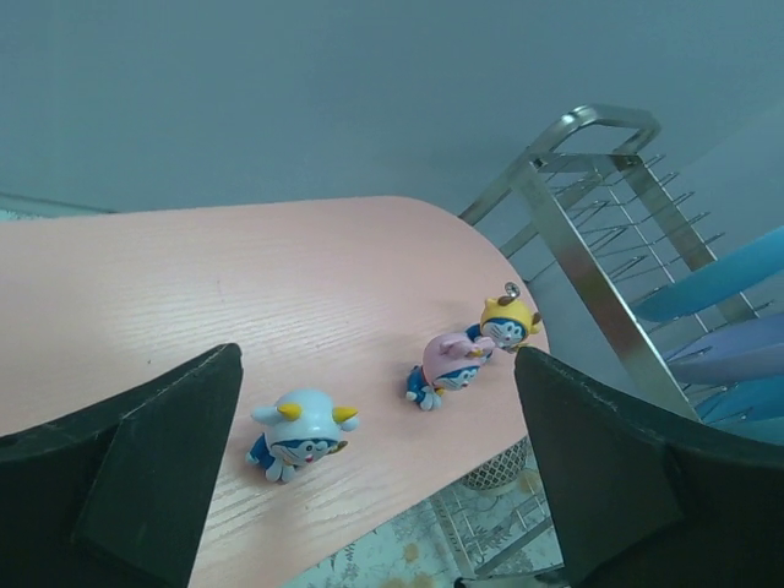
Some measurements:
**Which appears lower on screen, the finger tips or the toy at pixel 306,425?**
The toy at pixel 306,425.

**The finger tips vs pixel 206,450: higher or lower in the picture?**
Higher.

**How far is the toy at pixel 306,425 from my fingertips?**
46mm.

